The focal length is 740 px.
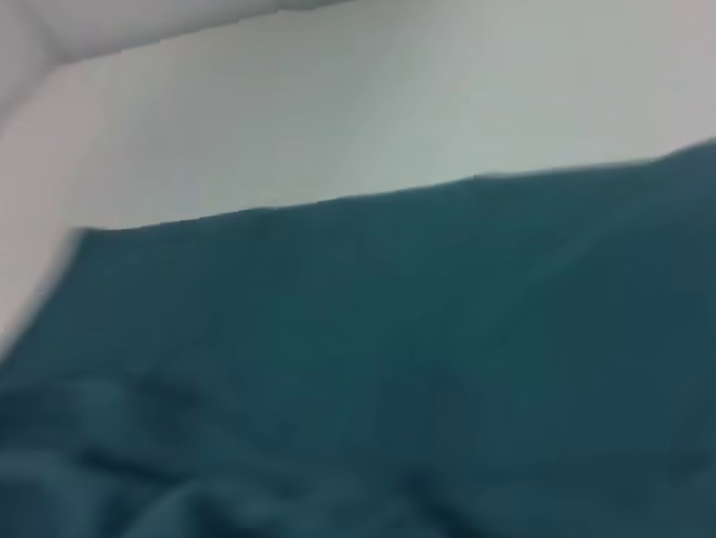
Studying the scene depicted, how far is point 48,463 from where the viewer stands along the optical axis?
44.6 cm

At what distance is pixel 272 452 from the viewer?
0.39m

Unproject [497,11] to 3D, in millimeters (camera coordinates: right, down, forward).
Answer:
(137, -252, 733)

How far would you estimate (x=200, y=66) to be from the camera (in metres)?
0.87

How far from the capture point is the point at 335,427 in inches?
15.37

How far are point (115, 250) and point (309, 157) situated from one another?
17.5 centimetres

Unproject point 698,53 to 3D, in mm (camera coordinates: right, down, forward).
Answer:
(252, -160, 555)

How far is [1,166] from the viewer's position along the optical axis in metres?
0.83

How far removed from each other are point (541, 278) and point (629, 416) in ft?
0.35

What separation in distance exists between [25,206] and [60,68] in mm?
364

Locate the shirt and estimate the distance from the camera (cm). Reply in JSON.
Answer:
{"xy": [393, 348], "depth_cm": 42.0}

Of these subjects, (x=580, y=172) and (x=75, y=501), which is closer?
(x=75, y=501)

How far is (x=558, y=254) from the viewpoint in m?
0.43

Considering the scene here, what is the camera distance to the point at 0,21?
100.6 cm

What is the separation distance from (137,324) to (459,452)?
268 millimetres

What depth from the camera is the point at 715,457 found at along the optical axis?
30.8 centimetres

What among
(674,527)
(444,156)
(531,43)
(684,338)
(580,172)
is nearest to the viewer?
(674,527)

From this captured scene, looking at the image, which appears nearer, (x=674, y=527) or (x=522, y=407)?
(x=674, y=527)
